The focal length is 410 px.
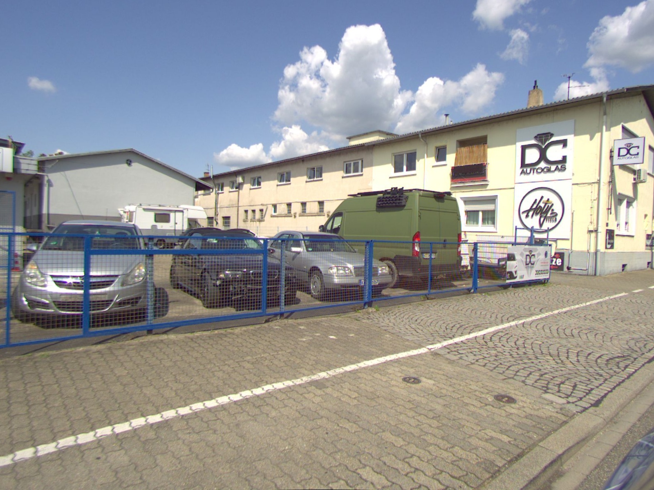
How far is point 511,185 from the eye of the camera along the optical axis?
19.7 metres

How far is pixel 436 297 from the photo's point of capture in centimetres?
920

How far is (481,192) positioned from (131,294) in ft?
61.7

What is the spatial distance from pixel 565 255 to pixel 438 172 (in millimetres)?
7842

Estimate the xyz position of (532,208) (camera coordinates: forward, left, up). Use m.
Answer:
(18.88, -9.57, 1.64)

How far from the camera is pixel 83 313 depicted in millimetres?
5335

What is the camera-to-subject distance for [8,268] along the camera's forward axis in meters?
4.07

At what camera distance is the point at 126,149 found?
30860 mm

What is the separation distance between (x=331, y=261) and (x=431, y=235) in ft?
11.7

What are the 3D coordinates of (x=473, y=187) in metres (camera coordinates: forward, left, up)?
(21.20, -7.65, 2.90)

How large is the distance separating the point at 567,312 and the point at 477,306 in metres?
1.68

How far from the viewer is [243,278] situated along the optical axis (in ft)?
23.2

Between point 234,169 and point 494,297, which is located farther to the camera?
point 234,169

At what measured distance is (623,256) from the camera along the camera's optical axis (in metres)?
18.0

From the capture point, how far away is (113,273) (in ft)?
18.3

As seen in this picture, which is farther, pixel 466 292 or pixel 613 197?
pixel 613 197

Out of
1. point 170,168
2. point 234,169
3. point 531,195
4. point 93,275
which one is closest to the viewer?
point 93,275

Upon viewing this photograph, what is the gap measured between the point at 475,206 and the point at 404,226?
1250 centimetres

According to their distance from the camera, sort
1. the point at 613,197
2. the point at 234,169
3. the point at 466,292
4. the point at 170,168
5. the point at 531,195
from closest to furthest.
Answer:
the point at 466,292 < the point at 613,197 < the point at 531,195 < the point at 170,168 < the point at 234,169

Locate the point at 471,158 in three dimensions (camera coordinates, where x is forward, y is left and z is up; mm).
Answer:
(21059, -7492, 4326)

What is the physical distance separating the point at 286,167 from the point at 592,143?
22.5m

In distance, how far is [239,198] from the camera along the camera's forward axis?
40.3 meters

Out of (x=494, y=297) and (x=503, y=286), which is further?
(x=503, y=286)
